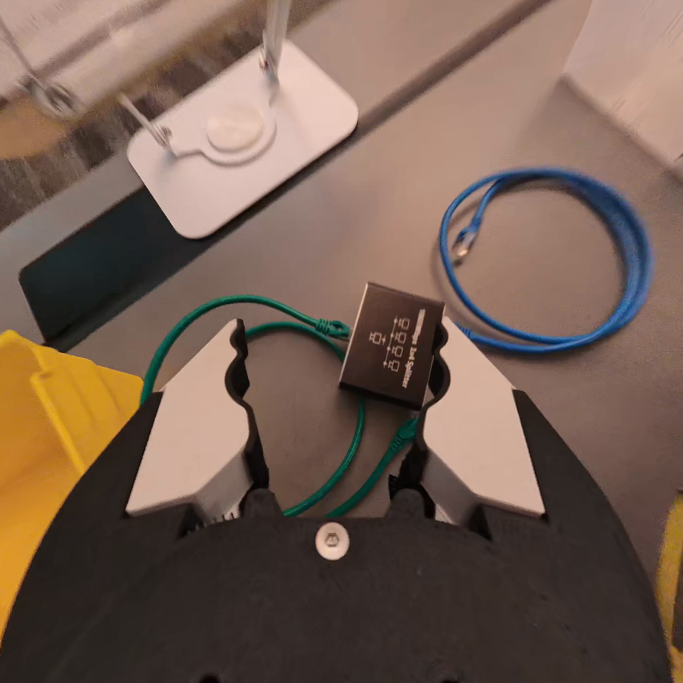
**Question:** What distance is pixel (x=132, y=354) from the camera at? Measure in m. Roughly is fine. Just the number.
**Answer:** 0.27

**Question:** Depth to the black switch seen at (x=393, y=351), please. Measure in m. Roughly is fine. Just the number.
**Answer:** 0.21

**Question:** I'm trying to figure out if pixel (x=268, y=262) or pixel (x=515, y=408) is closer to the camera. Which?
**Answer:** pixel (x=515, y=408)

